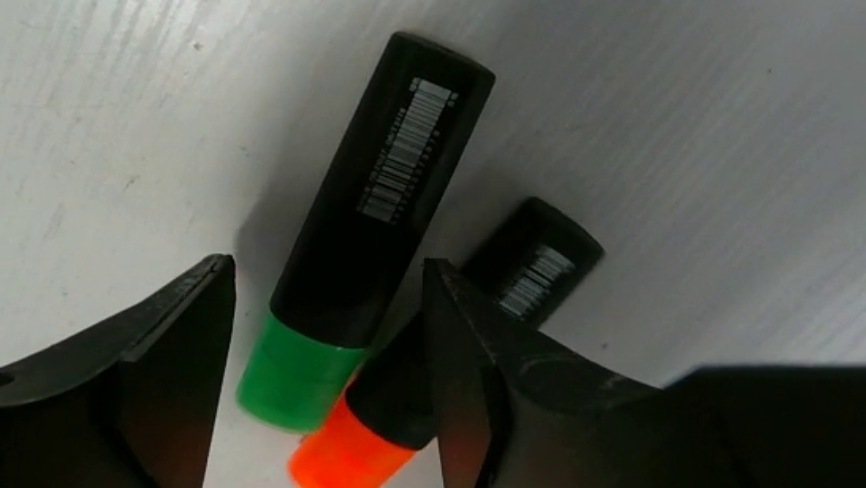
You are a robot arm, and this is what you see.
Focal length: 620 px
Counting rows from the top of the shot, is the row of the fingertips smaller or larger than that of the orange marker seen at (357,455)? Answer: smaller
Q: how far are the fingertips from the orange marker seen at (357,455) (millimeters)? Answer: 56 mm
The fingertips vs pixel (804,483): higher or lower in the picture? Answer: higher
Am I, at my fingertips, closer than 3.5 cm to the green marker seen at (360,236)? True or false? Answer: true
